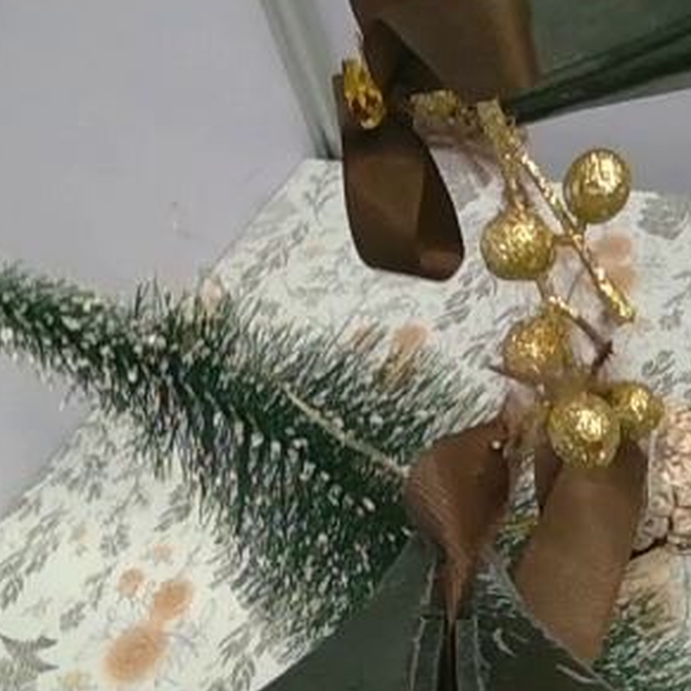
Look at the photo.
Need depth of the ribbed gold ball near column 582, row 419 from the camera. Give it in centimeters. 17
